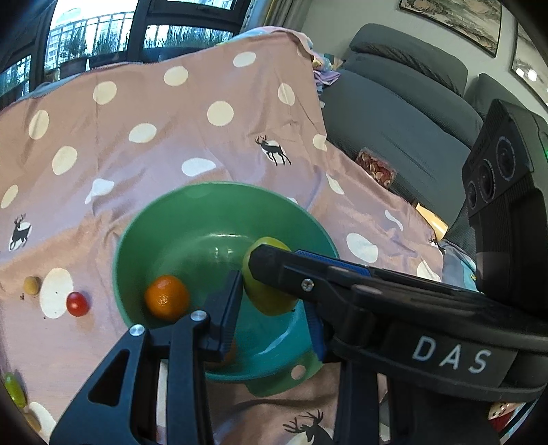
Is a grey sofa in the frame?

yes

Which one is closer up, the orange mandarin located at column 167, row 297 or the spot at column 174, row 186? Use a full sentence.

Comparing how far the orange mandarin located at column 167, row 297 and the spot at column 174, row 186 are from the camera, the nearer is the orange mandarin located at column 167, row 297.

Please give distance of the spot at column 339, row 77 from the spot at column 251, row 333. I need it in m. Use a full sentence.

Taking depth into account, the spot at column 339, row 77 and the spot at column 251, row 333 are 0.864m apart.

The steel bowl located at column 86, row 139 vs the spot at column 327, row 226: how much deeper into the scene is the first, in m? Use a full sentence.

I can't answer that: there isn't a steel bowl in the photo.

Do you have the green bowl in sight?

yes

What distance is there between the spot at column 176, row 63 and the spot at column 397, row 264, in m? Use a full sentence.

A straight line from the spot at column 176, row 63 to the spot at column 397, row 264 would be 0.713m long.

